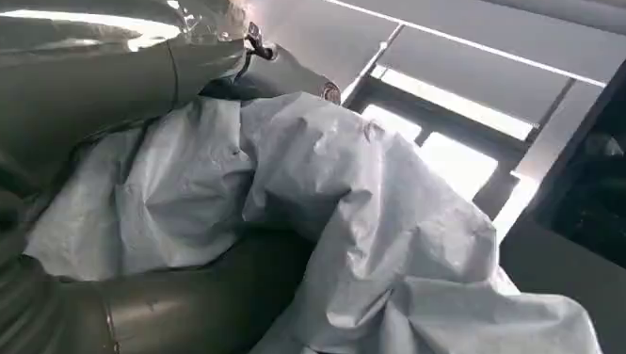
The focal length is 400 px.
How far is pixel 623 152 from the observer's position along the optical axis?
241 mm

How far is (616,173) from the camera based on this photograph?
23.9cm

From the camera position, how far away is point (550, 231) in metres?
0.24

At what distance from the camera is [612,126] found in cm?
25.0

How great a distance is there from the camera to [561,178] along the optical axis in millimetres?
249

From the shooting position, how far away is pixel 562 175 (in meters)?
0.25
